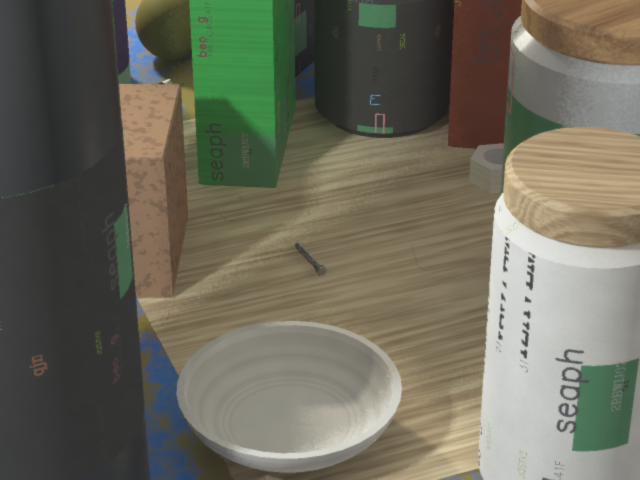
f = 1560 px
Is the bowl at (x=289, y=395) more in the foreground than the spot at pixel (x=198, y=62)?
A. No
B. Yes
B. Yes
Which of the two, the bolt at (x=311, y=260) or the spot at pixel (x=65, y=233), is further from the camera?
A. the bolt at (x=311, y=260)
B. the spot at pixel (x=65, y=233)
A. the bolt at (x=311, y=260)
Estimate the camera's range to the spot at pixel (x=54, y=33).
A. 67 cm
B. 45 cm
B. 45 cm
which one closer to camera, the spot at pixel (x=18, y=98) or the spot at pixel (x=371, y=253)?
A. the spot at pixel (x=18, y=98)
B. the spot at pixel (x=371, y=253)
A. the spot at pixel (x=18, y=98)
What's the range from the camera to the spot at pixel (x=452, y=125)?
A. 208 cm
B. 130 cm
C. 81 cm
C. 81 cm
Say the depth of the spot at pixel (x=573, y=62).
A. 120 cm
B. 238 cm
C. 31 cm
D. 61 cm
D. 61 cm
